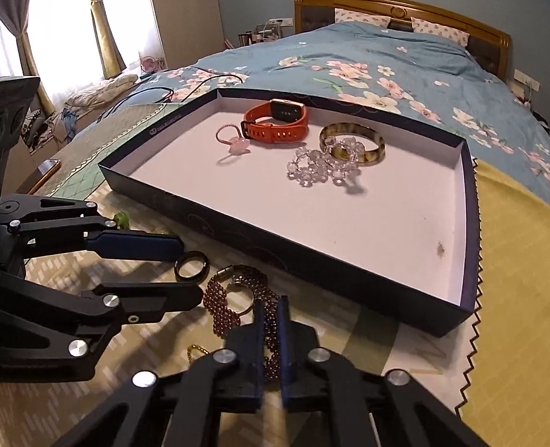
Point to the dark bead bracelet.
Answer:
(221, 294)

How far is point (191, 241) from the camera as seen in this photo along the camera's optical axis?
0.164 m

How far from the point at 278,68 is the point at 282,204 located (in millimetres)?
639

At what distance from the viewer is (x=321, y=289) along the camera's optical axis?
0.133 m

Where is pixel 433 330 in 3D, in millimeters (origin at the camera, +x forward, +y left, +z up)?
(104, -81, -52)

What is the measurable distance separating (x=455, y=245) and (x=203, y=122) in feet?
0.966

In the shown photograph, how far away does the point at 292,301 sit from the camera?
0.130 metres

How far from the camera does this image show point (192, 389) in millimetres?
58

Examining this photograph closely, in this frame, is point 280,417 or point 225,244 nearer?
point 280,417

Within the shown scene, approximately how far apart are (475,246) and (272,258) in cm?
11.6

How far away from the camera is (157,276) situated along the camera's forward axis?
147 millimetres

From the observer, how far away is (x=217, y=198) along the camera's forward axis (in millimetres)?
191

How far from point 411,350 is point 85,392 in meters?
0.181

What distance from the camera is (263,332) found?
9.2 centimetres

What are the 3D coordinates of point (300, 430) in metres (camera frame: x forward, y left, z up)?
(0.084, -0.012, -0.089)

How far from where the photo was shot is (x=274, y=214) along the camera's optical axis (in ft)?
0.570

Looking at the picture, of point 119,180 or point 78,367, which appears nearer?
point 78,367

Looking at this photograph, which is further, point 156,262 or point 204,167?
point 204,167
